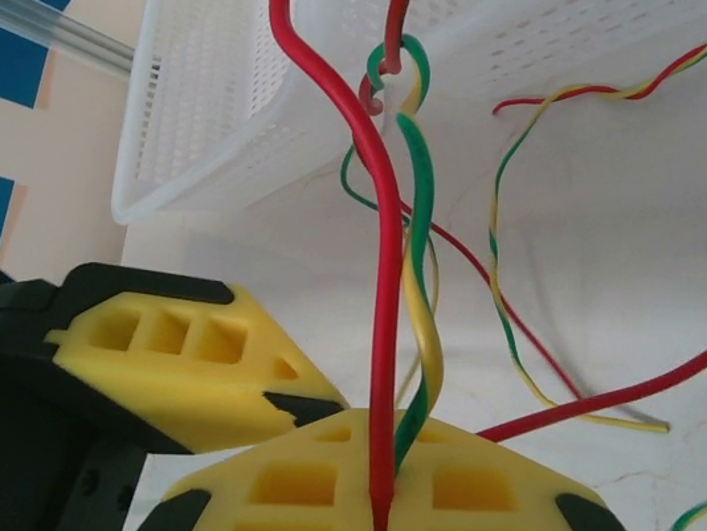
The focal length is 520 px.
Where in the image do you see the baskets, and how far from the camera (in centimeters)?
[192, 117], 49.2 centimeters

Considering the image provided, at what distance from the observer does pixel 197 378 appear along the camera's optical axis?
0.111 metres

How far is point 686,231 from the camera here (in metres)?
0.211

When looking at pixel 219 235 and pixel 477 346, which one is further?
pixel 219 235

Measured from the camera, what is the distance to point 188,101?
0.494 metres

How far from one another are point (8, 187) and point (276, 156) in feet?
1.773

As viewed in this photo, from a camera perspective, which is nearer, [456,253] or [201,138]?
[456,253]

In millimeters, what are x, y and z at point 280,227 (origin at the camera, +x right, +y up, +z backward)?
(-61, 33, -440)

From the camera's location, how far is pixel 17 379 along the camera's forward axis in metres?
0.122

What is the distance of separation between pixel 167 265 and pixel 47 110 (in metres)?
0.350

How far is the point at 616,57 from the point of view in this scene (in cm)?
24.8

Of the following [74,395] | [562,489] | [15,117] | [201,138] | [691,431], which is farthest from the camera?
[15,117]

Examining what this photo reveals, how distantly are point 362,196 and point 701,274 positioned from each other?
220 mm

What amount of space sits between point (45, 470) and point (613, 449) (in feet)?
0.675

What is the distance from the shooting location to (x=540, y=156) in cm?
27.0

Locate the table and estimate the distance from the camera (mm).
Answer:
(642, 223), 225 mm

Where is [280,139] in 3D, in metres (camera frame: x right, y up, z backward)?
(-0.044, 0.076, -0.315)

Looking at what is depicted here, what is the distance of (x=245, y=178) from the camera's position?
381 millimetres

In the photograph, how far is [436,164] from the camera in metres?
0.324
